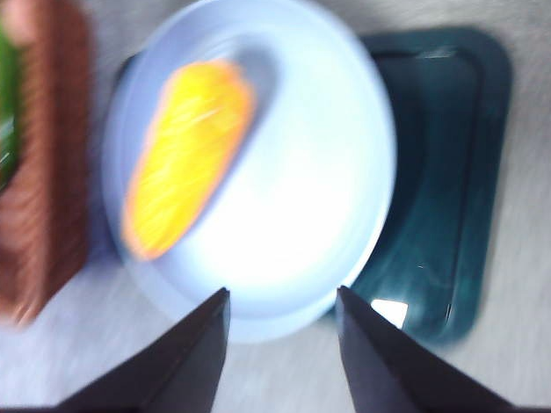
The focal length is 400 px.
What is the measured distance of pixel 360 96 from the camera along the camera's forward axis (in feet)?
0.659

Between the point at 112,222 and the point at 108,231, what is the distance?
0.011 meters

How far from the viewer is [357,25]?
22.0 centimetres

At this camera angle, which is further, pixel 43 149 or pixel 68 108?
pixel 68 108

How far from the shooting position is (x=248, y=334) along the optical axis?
23.3 centimetres

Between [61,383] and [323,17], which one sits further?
[61,383]

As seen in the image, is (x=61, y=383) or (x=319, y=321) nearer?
(x=319, y=321)

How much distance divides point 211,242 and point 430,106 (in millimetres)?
161

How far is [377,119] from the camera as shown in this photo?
0.190 meters

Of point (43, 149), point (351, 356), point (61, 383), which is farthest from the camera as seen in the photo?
point (61, 383)

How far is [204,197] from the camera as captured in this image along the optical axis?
0.251 meters

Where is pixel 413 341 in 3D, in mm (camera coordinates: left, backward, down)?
(-30, -86, 29)

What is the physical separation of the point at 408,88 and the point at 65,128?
9.83 inches

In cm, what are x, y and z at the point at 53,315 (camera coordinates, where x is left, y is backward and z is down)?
(20.7, -37.5, 10.1)

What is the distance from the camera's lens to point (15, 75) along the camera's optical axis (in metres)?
0.339

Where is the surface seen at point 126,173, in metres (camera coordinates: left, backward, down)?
(0.106, -0.285, -0.024)

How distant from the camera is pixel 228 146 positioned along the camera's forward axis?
0.761 ft

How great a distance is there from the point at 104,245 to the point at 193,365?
0.279m

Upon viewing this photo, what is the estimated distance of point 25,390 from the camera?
1.318 ft

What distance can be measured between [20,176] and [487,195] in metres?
0.384

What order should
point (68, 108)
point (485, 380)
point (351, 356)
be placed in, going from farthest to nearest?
point (68, 108) > point (485, 380) > point (351, 356)

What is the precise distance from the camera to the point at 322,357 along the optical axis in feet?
0.785

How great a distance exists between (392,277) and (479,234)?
0.049 meters
